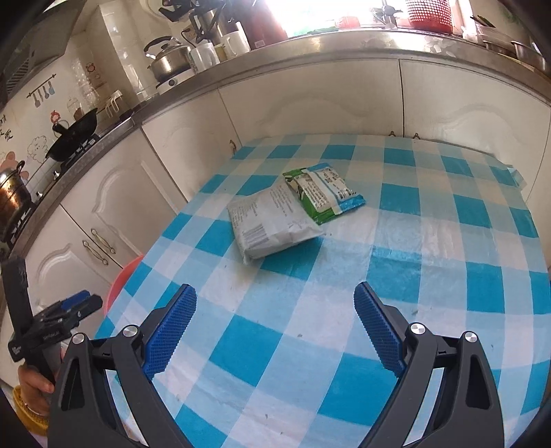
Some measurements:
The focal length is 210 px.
From where this photo was taken, how far away is the point at (246, 61) in m? No need to be exact. 0.33 m
Distance from the point at (246, 61) to the point at (220, 200) in m? No need to be exact. 0.29 m
Would the point at (353, 227) be farther from the viewpoint than the point at (220, 200)? Return a boolean. False
Where along the depth axis is the point at (364, 294), counting from the camera in m? No need to be exact. 0.10 m
What's the difference between how far the point at (364, 155) is and how far the point at (325, 329) is from the camera in m? No need to be exact. 0.16 m
Tell me how far into the scene the point at (214, 109) sits, measured from the camera. Give it in m. No need to be exact. 0.47 m
